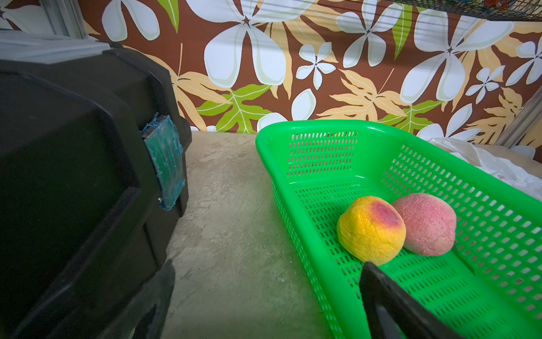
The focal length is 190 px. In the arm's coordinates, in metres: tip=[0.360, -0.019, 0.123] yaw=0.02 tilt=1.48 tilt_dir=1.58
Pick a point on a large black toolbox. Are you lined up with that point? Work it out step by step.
Large black toolbox: at (73, 176)
Where the gripper would land if lowered vertically: below the picture
Gap right in the picture ~ -0.096 m
Gap up in the picture ~ 0.019 m
Picture right, in the arm's axes = (cos(yaw), sin(yaw)) = (cos(0.02), sin(0.02)) = (1.000, 0.020)
Picture up, in the arm's axes = (-sin(yaw), cos(yaw)) = (-0.020, 1.000)
Move = gap right * picture right + gap up * picture up = -0.096 * (1.000, 0.020) + 0.019 * (-0.020, 1.000) = (-0.096, 0.017) m
Target = tip + move = (0.360, -0.019) + (-0.096, 0.017) = (0.264, -0.002) m
Distance to move = sqrt((-0.096)**2 + 0.017**2) = 0.097 m
Lined up (within 0.02 m)? 0.097 >= 0.02, so no
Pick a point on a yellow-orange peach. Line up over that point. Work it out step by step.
Yellow-orange peach: at (371, 231)
Where the gripper would land if lowered vertically: below the picture
Gap right in the picture ~ 0.111 m
Gap up in the picture ~ 0.078 m
Picture right, in the arm's axes = (cos(yaw), sin(yaw)) = (cos(0.02), sin(0.02)) = (1.000, 0.020)
Picture up, in the arm's axes = (-sin(yaw), cos(yaw)) = (-0.020, 1.000)
Move = gap right * picture right + gap up * picture up = 0.111 * (1.000, 0.020) + 0.078 * (-0.020, 1.000) = (0.109, 0.080) m
Target = tip + move = (0.360, -0.019) + (0.109, 0.080) = (0.469, 0.061) m
Distance to move = sqrt(0.109**2 + 0.080**2) = 0.135 m
Lined up before moving (within 0.02 m)? 0.135 >= 0.02, so no
